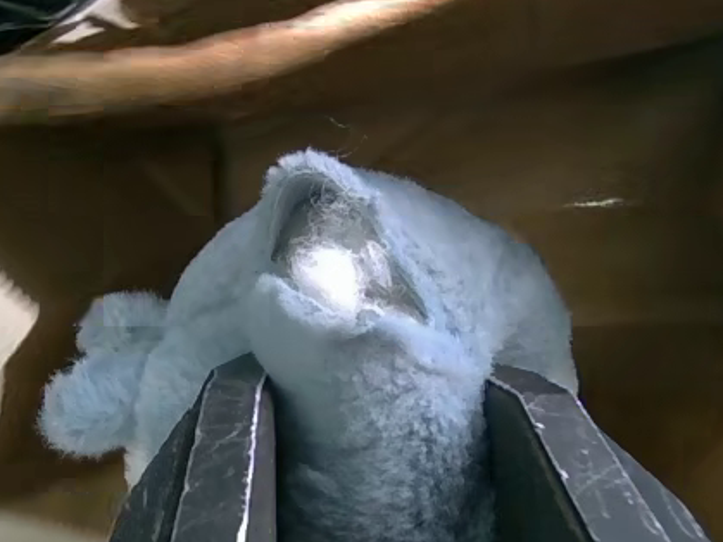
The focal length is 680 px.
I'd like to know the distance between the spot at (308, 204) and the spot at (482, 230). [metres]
Approximately 0.030 meters.

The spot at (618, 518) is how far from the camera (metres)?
Approximately 0.062 meters.

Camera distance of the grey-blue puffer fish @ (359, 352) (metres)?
Approximately 0.075 meters.

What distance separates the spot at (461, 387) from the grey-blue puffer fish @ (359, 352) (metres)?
Approximately 0.013 meters.

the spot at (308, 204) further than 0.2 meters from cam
No.

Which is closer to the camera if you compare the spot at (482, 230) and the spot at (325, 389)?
The spot at (325, 389).

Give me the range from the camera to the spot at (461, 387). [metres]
Approximately 0.079 meters.

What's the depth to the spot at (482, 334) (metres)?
Approximately 0.087 meters.

